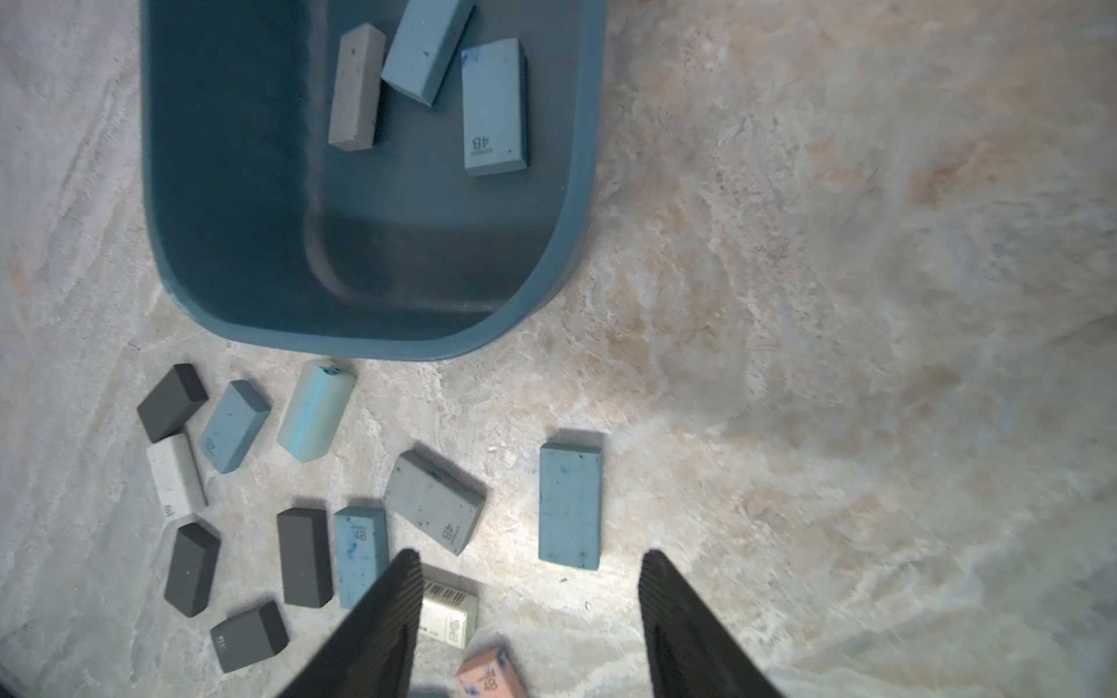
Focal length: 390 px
I need the width of the blue eraser.
2.6 cm or so.
What distance separates the marble from the camera?
The depth is 14.3 cm.
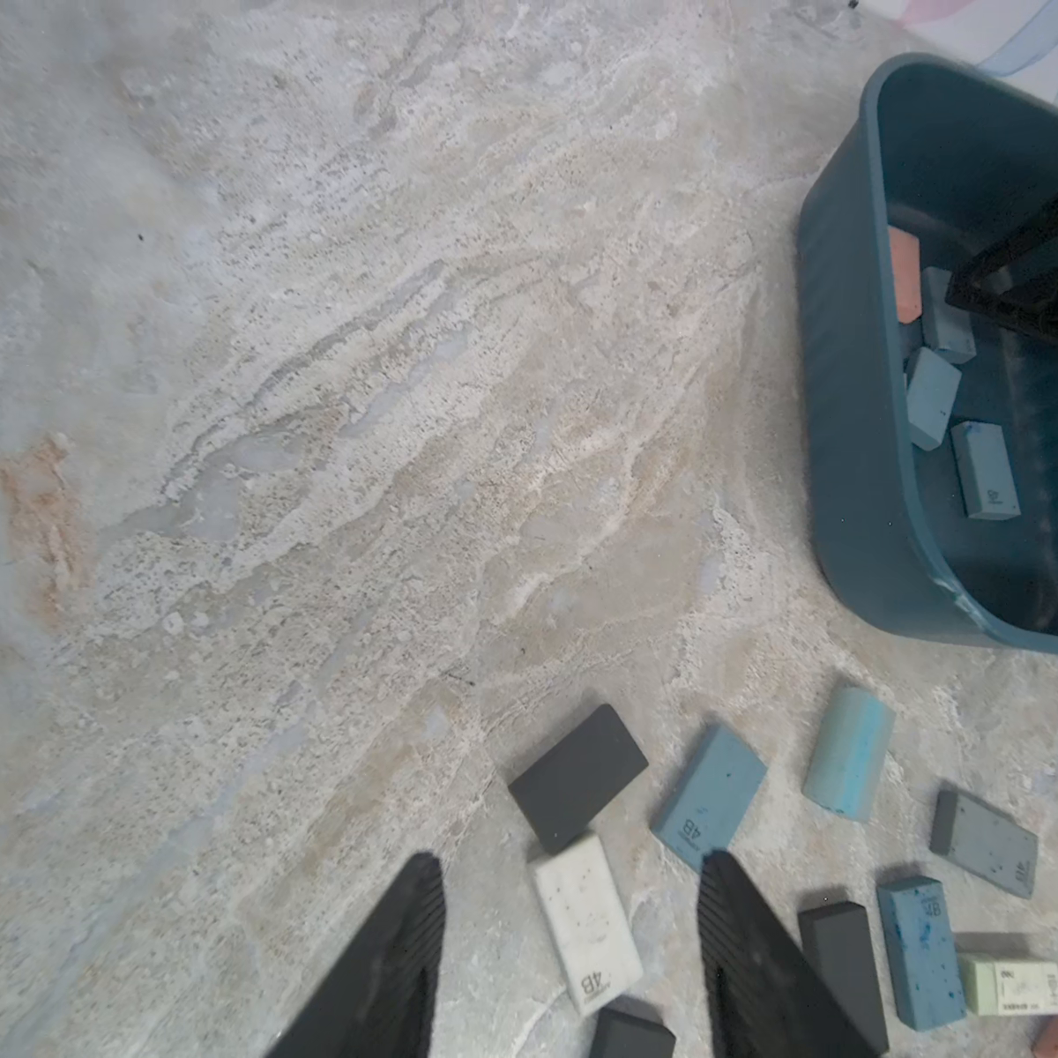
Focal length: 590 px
I need the width of the black eraser located at x=580, y=778.
2.6 cm or so.
What distance separates the white eraser located at x=589, y=919 from the camera?
The depth is 19.3 cm.
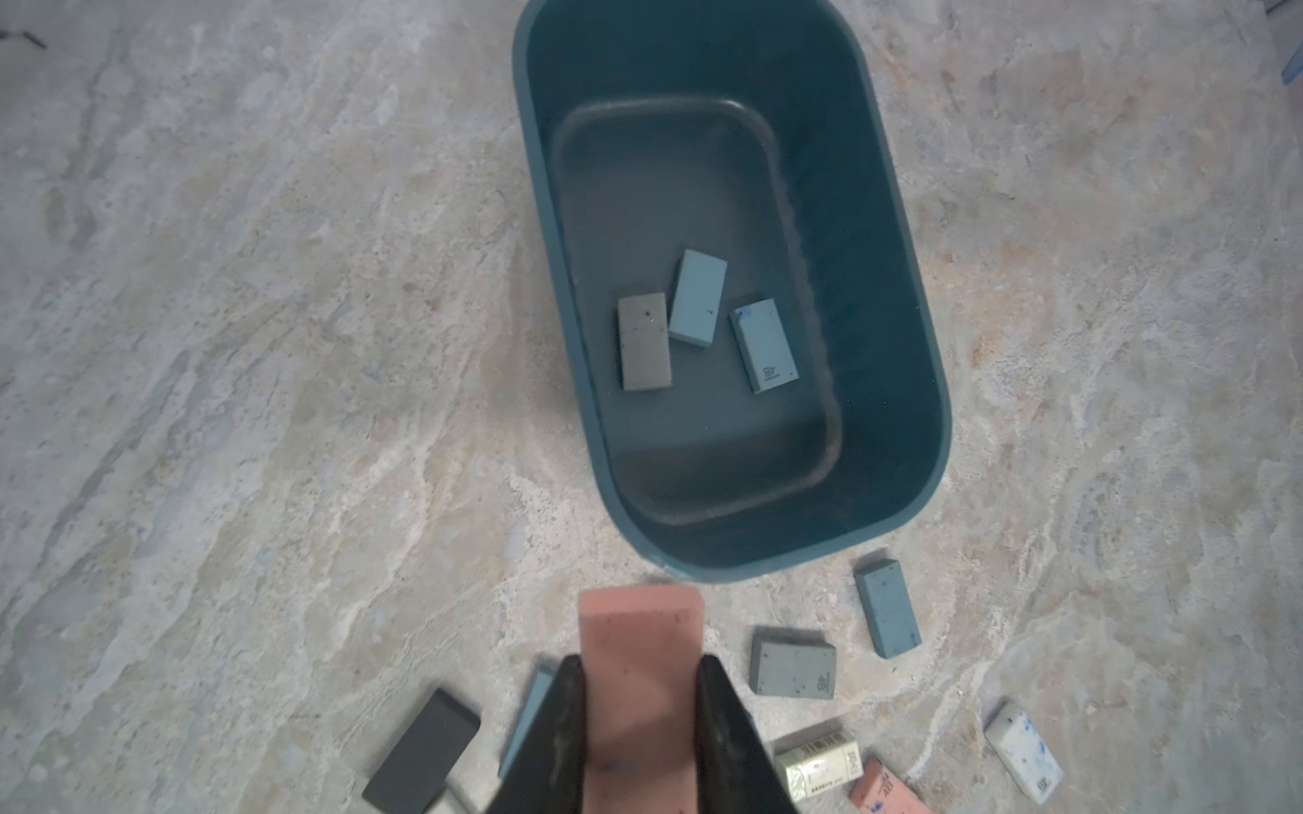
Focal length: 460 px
What distance separates the grey eraser located at x=792, y=663 from the camera?
The depth is 23.4 cm.
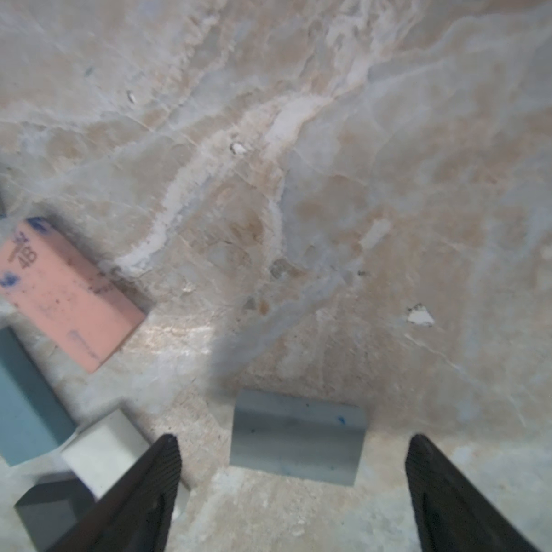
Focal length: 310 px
What distance separates the grey-blue eraser from the camera?
The depth is 10.4 cm.
